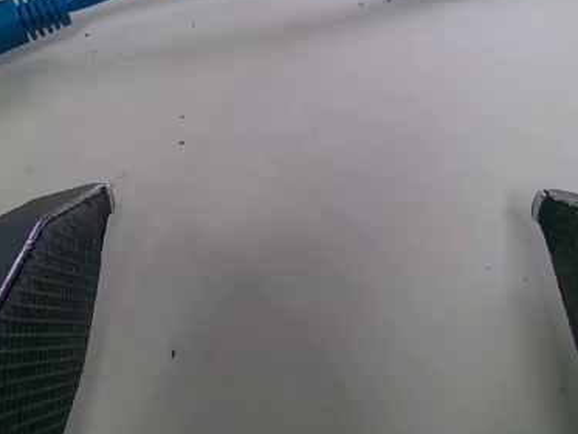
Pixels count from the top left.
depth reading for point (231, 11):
0.146 meters
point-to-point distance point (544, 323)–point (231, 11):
0.096 meters
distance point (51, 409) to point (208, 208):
0.051 meters
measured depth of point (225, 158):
0.121 meters
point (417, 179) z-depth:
0.120 meters
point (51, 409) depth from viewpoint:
0.071 meters
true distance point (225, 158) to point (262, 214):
0.015 meters
